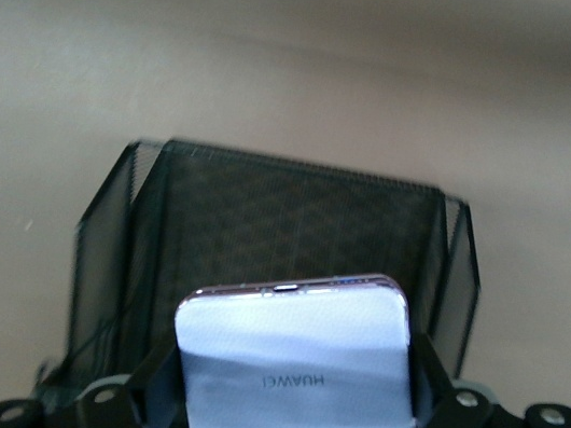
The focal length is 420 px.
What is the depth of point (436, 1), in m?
0.351
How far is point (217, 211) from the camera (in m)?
0.363
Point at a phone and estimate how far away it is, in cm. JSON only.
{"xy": [295, 366], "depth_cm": 13.5}
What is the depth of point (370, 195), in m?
0.367
